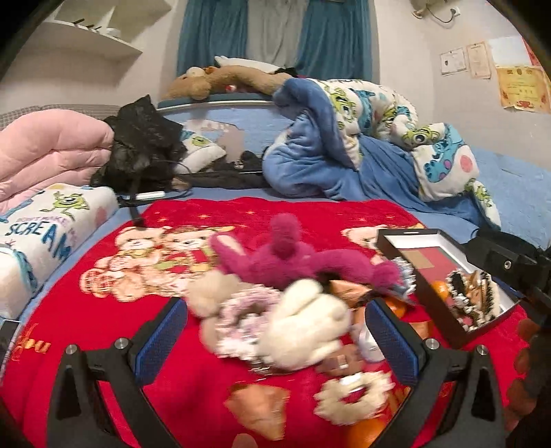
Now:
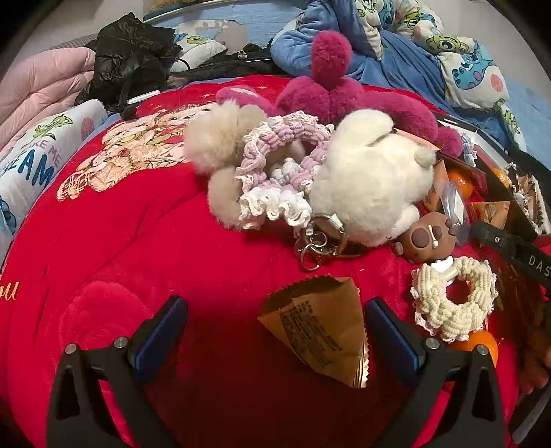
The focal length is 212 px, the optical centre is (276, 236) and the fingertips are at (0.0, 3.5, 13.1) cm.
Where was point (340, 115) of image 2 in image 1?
[288, 279]
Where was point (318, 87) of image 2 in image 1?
[276, 259]
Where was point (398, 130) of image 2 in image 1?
[335, 281]
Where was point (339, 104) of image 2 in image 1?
[288, 271]
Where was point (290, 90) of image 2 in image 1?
[256, 260]
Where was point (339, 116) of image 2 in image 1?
[287, 280]
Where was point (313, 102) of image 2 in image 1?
[271, 270]
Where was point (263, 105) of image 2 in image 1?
[240, 265]
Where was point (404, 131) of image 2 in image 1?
[341, 280]
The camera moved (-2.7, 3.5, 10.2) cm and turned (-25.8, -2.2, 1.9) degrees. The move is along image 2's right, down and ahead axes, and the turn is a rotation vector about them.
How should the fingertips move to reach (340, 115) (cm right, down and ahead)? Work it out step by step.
Match in image 1: (288, 279)
Lens distortion: too large to triangulate
Depth ≈ 14.4 cm
Right of the camera ≈ 5.2 cm
Down from the camera ≈ -9.7 cm
Offset = (right, down, depth) - fingertips = (5.2, -9.7, 14.4) - (0.0, 3.5, 13.1) = (5.2, -13.2, 1.3) cm
Is that point where the fingertips would close? no
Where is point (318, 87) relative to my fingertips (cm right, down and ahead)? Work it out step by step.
Match in image 1: (276, 259)
Lens distortion: too large to triangulate
Depth ≈ 13.8 cm
Right of the camera ≈ 3.4 cm
Down from the camera ≈ -12.0 cm
Offset = (right, down, depth) - fingertips = (3.4, -12.0, 13.8) - (0.0, 3.5, 13.1) = (3.4, -15.5, 0.7) cm
Is that point where the fingertips would close? no
